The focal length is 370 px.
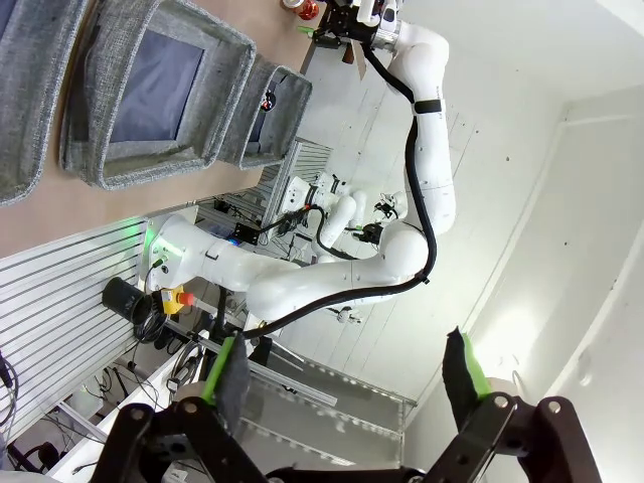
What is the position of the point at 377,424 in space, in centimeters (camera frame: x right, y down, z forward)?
(52.7, 179.9, 340.5)

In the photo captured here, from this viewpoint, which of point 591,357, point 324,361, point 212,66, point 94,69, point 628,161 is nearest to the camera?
point 94,69

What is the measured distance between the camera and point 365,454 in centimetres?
302.5

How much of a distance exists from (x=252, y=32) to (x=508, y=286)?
10.081 feet

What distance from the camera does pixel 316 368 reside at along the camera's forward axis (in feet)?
12.548

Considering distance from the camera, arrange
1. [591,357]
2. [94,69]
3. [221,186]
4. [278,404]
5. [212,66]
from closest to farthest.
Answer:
1. [94,69]
2. [212,66]
3. [221,186]
4. [591,357]
5. [278,404]

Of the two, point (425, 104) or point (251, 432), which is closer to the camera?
point (425, 104)

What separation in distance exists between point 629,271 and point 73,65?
234.3 cm

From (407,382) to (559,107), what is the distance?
3283 millimetres

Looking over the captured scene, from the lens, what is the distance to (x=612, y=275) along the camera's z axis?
165.2cm

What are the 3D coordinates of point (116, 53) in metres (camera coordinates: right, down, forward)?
(-0.202, -0.186, 0.276)

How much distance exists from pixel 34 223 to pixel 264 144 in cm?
65.0

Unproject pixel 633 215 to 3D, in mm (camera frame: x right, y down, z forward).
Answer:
(1815, -185, 1606)

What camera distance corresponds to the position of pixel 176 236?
0.873m

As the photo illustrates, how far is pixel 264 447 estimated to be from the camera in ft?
9.002

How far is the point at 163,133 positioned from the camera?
51.3 cm

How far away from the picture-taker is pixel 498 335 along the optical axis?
109.38 inches

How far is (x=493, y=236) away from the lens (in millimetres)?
3257

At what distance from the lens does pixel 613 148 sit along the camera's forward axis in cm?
200.6

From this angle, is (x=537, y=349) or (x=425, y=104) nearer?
(x=425, y=104)

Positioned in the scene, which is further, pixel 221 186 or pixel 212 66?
pixel 221 186

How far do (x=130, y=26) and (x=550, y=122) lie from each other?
3693mm

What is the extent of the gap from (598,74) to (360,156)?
226.4cm
